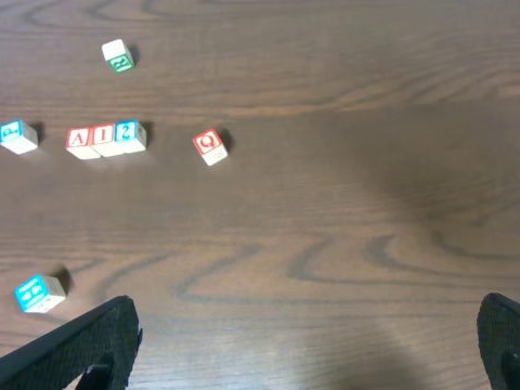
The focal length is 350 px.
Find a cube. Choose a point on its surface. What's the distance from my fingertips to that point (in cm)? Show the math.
Where the fingertips would meet: at (301, 322), depth ≈ 9.5 cm
Cube: at (17, 134), depth ≈ 46.5 cm
Ahead = object depth - fingertip depth = 46.5 - 9.5 = 37.0 cm
Right of the fingertips ≈ -38.0 cm
Down from the fingertips ≈ -11.3 cm
Straight-line distance = sqrt(ahead^2 + right^2 + down^2) = sqrt(37.0^2 + (-38.0)^2 + (-11.3)^2) = 54.2 cm
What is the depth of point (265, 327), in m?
0.391
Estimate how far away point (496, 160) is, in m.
0.448
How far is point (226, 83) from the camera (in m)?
0.514
